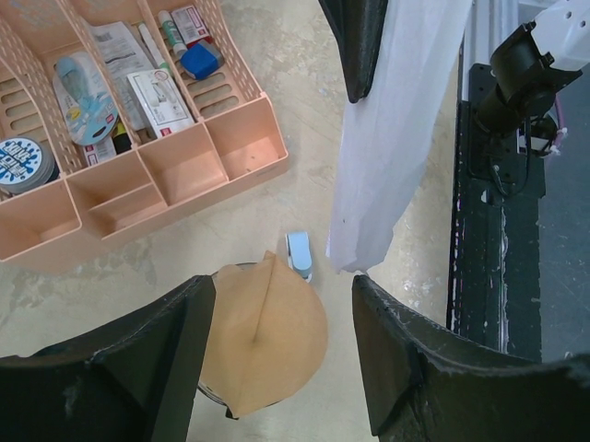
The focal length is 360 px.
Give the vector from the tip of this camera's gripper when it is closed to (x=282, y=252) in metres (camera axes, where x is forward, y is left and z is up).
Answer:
(0.313, 0.014, -0.012)

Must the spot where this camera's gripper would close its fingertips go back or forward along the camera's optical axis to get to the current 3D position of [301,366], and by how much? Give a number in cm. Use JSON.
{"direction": "forward", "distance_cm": 10.8}

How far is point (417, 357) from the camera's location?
0.071 meters

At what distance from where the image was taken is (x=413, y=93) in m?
0.117

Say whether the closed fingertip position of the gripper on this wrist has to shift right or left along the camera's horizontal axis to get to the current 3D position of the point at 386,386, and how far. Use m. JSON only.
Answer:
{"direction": "right", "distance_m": 0.031}

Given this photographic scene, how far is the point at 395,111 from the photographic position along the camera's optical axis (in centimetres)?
12.1

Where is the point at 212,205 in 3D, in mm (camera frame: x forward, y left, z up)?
(475, 115, 24)

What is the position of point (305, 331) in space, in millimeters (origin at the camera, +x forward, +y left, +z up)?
(268, -4, -80)

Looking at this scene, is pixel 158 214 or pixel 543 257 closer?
pixel 158 214

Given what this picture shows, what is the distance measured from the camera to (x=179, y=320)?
105 mm

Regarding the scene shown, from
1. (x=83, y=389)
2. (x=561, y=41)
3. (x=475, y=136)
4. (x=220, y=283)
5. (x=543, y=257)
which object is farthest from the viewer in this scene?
(x=475, y=136)

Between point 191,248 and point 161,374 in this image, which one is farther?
point 191,248

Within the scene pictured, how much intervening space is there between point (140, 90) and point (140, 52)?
0.099 metres

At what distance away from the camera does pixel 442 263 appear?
470 mm

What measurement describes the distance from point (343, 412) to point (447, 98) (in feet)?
1.552

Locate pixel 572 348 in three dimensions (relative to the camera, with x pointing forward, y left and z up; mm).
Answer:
(438, -337, -154)

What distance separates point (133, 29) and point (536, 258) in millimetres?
657

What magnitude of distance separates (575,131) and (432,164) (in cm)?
23.9

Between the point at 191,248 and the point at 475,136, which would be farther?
the point at 475,136

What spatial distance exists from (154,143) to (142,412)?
0.370 metres

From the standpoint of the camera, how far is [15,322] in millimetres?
415

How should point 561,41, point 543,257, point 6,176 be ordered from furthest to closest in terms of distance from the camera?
point 543,257 > point 6,176 > point 561,41

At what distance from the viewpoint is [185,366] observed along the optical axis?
11.2 cm

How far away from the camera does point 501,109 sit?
47.5 cm

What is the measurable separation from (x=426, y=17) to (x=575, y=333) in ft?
1.634

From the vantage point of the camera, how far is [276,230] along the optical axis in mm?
469

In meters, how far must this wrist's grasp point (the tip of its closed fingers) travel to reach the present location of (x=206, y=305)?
0.031
